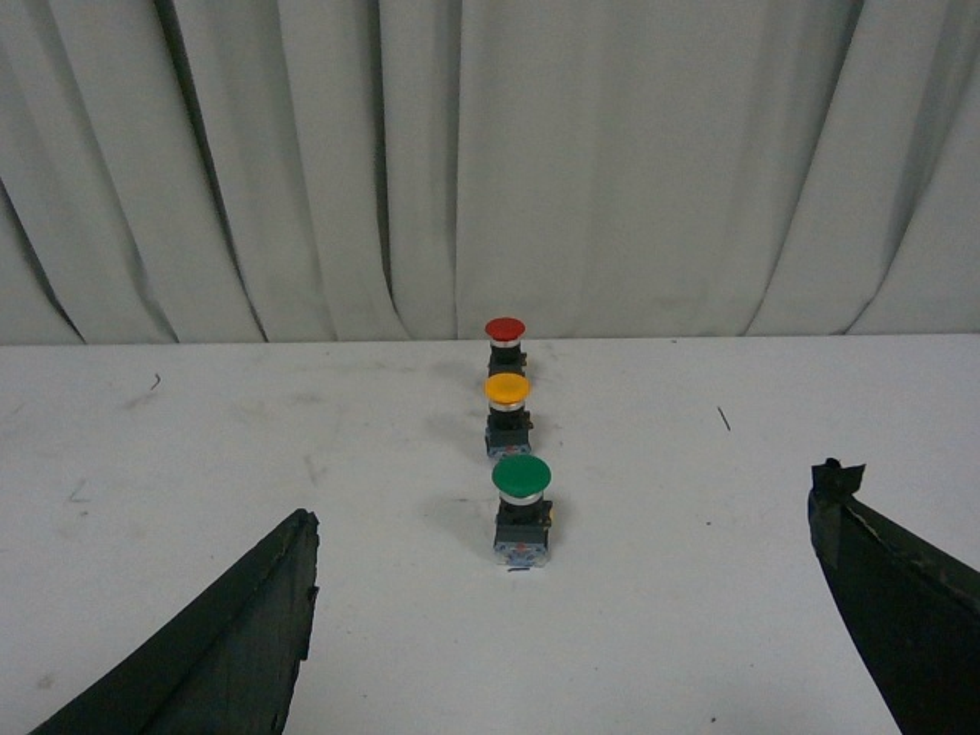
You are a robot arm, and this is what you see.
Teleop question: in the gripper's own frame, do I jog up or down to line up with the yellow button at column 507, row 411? Down.
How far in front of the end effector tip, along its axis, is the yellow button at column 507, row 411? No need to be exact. Approx. 33cm.
